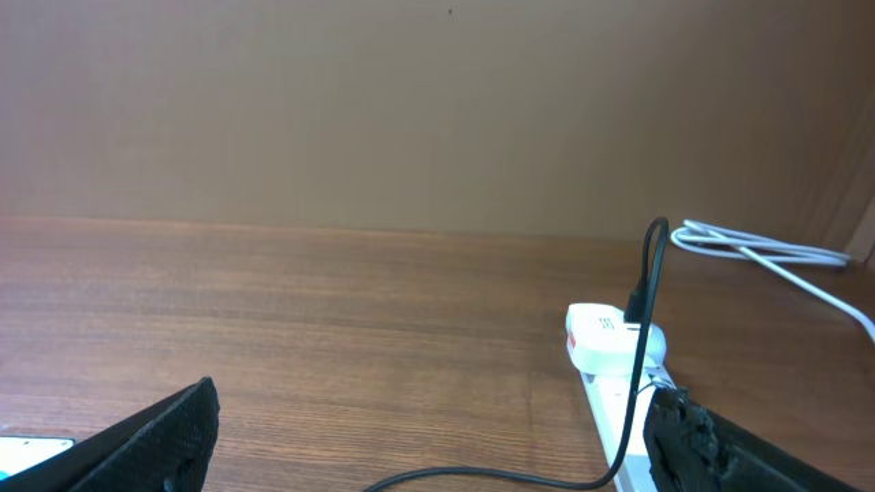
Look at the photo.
To put the phone near x=25, y=451 on the opposite side of the white adapter near x=603, y=336 in the camera's view, should it be moved left or right?
1) right
2) left
1
Of the phone near x=25, y=451 and the white adapter near x=603, y=336, how many sit further right in the photo than the white adapter near x=603, y=336: none or one?
1) none
2) one
1
Scanning upward from the bottom edge of the image, which of the white adapter near x=603, y=336 or the phone near x=25, y=451 do you hit first?
1) the white adapter
2) the phone
2
